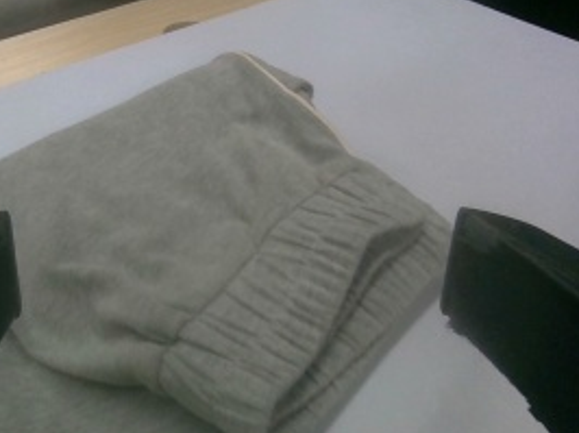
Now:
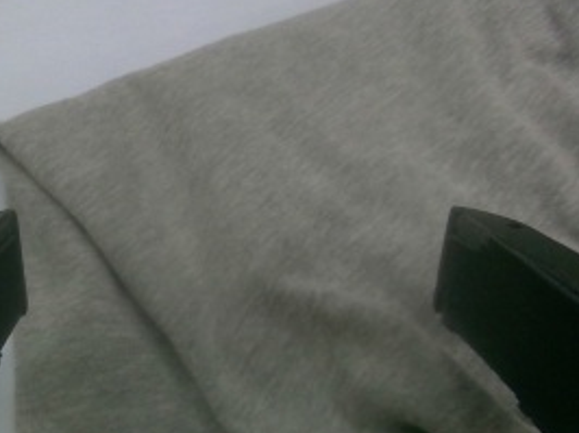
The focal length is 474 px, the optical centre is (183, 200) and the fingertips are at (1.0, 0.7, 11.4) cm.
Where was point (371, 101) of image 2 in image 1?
[134, 160]
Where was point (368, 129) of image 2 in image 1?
[129, 177]
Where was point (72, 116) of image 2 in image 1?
out of view
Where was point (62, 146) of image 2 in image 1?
out of view
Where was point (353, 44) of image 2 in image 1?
[127, 127]
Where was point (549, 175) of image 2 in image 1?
[230, 186]
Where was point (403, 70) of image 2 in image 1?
[158, 139]
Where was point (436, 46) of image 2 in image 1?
[177, 121]
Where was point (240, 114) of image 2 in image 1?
[47, 180]
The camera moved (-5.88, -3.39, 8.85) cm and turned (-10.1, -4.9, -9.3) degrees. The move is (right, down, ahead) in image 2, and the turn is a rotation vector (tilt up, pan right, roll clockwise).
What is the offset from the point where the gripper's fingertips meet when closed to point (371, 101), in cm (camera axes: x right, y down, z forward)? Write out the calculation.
In image 1: (134, 160)
Lens distortion: small
Without the rotation = (134, 160) rotated by (10.1, 4.9, 9.3) degrees = (188, 70)
Disparity in x = 188 - 371 = -183 px
Pixels from centre = 188 - 183 = 5 px
Depth = (focal length × move right - pixels from centre × move ahead) / disparity = (474 × (-5.88) - 5 × 8.85) / (-183) = (-2787.12 - 44.25) / (-183) = -2831.37 / (-183) = 15.5 cm
Right of the camera = (x - centre x) × depth / focal length = (371 - 183) × 15.5 / 474 = 6.1 cm
Down from the camera = (y - centre y) × depth / focal length = (101 - 200) × 15.5 / 474 = -3.2 cm
From the fingertips = (right, down, depth) - fingertips = (6.1, -3.2, 15.5) - (1.0, 0.7, 11.4) = (5.1, -3.9, 4.1) cm
Between the fingers? no
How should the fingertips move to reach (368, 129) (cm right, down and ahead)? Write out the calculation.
In image 1: (129, 177)
Lens distortion: small
Without the rotation = (129, 177) rotated by (10.1, 4.9, 9.3) degrees = (180, 87)
Disparity in x = 180 - 368 = -188 px
Pixels from centre = 180 - 183 = -3 px
Depth = (focal length × move right - pixels from centre × move ahead) / disparity = (474 × (-5.88) - (-3) × 8.85) / (-188) = (-2787.12 - (-26.55)) / (-188) = -2760.57 / (-188) = 14.7 cm
Right of the camera = (x - centre x) × depth / focal length = (368 - 183) × 14.7 / 474 = 5.7 cm
Down from the camera = (y - centre y) × depth / focal length = (129 - 200) × 14.7 / 474 = -2.2 cm
From the fingertips = (right, down, depth) - fingertips = (5.7, -2.2, 14.7) - (1.0, 0.7, 11.4) = (4.7, -2.9, 3.3) cm
Between the fingers? no
